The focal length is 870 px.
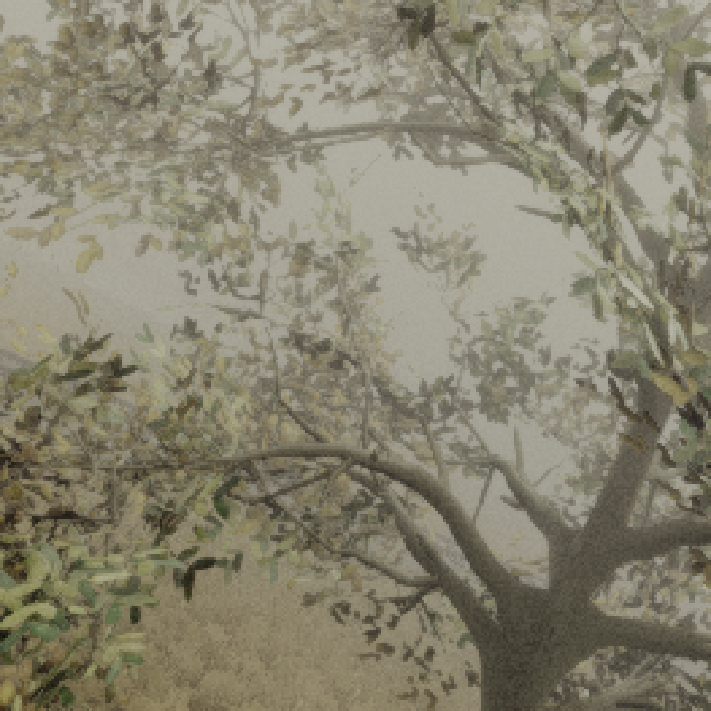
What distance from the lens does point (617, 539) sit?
836 cm

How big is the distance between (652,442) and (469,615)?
2416 millimetres

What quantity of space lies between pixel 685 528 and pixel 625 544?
679 millimetres

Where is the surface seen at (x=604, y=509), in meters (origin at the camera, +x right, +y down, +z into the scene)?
(2.46, 1.41, 8.66)

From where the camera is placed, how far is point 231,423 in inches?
332

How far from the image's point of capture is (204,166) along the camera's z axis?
8.60 m

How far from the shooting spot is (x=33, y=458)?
22.1 ft

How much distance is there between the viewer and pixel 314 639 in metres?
16.7

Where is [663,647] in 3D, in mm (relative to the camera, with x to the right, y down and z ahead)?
(2739, 2446, 7968)

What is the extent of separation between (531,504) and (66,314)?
1132 inches

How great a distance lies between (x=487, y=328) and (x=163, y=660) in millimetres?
6015

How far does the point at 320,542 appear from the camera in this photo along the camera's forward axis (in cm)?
858

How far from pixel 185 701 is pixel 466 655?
29.7 feet

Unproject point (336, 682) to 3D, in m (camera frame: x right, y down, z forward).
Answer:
(-0.14, 4.86, 15.07)

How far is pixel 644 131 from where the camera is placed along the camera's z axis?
7.46 meters

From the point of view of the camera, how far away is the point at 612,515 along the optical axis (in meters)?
8.58

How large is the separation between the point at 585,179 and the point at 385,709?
11793 mm
